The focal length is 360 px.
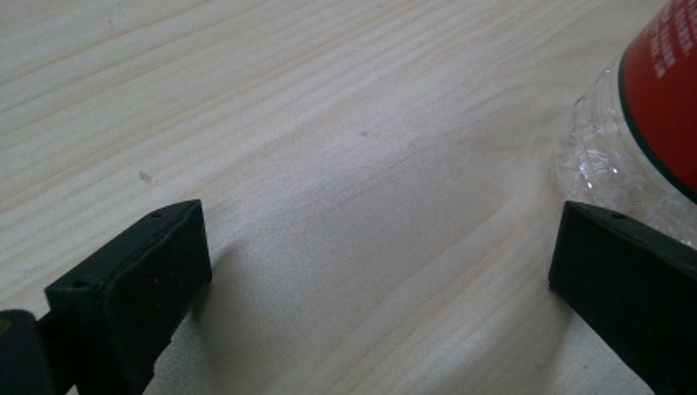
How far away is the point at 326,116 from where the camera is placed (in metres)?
0.122

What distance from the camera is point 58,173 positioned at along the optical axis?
111 millimetres

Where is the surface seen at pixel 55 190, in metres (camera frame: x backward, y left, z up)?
(-0.108, 0.090, 0.002)

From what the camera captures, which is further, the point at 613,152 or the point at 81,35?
the point at 81,35

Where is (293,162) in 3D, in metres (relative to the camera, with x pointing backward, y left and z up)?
(-0.113, 0.018, 0.011)

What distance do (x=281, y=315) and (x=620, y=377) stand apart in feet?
0.278

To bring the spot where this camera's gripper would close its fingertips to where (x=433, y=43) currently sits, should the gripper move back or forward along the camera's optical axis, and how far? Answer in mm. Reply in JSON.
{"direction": "forward", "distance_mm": 26}

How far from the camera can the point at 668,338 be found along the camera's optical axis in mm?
60

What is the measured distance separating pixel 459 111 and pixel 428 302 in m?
0.067

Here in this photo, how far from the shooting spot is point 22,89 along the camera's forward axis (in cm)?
12.7

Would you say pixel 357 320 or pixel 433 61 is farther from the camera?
pixel 433 61

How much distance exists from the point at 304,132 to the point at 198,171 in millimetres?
36

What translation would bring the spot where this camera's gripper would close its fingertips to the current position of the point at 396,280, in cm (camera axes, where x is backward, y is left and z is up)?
(1.7, -0.3, -1.5)

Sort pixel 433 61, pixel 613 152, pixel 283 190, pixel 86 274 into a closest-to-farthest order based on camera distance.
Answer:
1. pixel 86 274
2. pixel 613 152
3. pixel 283 190
4. pixel 433 61

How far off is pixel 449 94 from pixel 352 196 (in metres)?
0.054

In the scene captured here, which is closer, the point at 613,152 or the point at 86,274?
the point at 86,274

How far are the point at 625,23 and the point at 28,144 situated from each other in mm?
227

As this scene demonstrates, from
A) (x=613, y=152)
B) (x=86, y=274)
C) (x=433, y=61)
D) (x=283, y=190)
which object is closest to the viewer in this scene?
(x=86, y=274)

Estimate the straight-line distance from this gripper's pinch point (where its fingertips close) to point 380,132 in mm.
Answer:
30

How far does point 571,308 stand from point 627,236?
36 millimetres

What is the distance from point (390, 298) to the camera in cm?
9.4

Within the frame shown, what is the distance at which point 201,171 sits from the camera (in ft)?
0.366

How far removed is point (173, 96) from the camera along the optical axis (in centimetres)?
12.6

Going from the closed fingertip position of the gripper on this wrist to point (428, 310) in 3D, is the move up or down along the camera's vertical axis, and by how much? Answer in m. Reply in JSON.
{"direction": "down", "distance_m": 0.022}

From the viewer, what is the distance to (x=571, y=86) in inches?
5.09

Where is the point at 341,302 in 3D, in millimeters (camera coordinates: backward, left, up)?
(-94, 2, -27)

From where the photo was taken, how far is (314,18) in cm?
14.6
